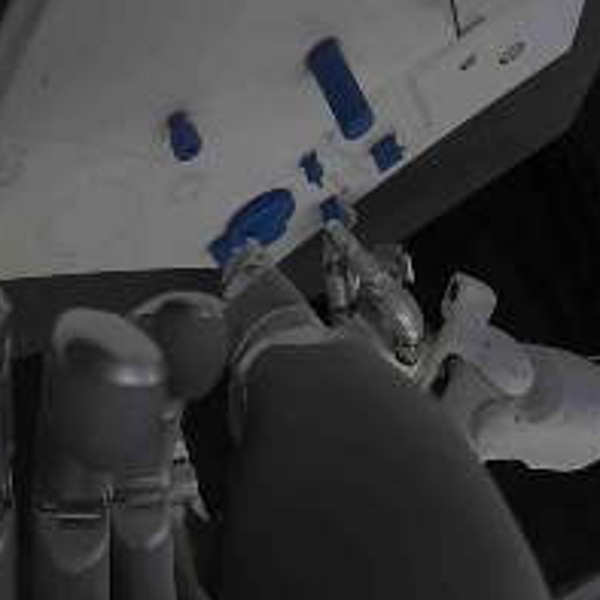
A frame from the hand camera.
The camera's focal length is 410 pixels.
point (111, 144) camera distance (mm):
157
point (558, 74) camera distance (mm):
409
point (589, 165) camera distance (mm):
1344
point (187, 187) camera distance (mm):
251
point (577, 306) camera distance (mm):
1453
point (543, 10) camera distance (mm):
255
